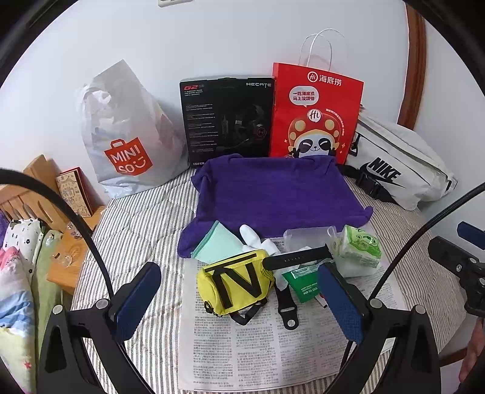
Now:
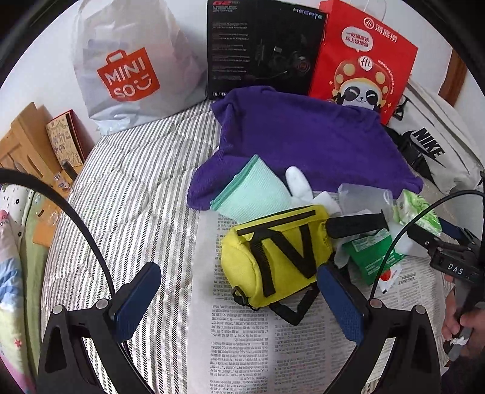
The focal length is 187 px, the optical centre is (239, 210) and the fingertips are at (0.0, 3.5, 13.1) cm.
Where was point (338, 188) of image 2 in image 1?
[283, 234]
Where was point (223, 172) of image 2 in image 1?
[198, 232]
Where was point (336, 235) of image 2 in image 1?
[271, 268]
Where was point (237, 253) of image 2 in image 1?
[204, 282]
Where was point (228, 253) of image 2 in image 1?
[200, 282]
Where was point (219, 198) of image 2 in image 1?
[196, 250]
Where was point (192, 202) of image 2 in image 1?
[180, 252]
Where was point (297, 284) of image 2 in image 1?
[247, 301]
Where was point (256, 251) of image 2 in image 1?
[216, 280]
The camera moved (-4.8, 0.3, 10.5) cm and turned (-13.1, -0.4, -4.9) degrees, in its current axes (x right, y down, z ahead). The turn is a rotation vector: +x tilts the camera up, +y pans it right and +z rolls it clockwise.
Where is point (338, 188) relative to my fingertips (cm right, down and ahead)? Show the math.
Match in image 1: (283, 234)
Lens distortion: too large to triangulate
Estimated depth ≈ 21.4 cm
Right of the camera ≈ 12.7 cm
Down from the camera ≈ -2.7 cm
From the fingertips = (right, down, depth) − fingertips = (12.7, -2.7, 21.4) − (0.0, 3.5, 13.1) = (12.7, -6.2, 8.3) cm
Between the fingers? no
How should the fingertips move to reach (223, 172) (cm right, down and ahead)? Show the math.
Match in image 1: (198, 232)
Lens distortion: small
With the camera's turn undone = (198, 232) rotated by (13.1, 0.4, 4.9) degrees = (199, 186)
Shift in x = 199 − 223 = -24 px
Pixels from centre = 199 − 239 = -40 px
Depth = (focal length × move right − pixels from centre × move ahead) / shift = (187 × (-4.8) − (-40) × 10.5) / (-24) = (-897.6 − (-420)) / (-24) = -477.6 / (-24) = 19.9 cm
Right of the camera = (x − centre x) × depth / focal length = (223 − 239) × 19.9 / 187 = -1.7 cm
Down from the camera = (y − centre y) × depth / focal length = (172 − 210) × 19.9 / 187 = -4.0 cm
From the fingertips = (right, down, depth) − fingertips = (-1.7, -4.0, 19.9) − (0.0, 3.5, 13.1) = (-1.7, -7.5, 6.8) cm
Between the fingers? no
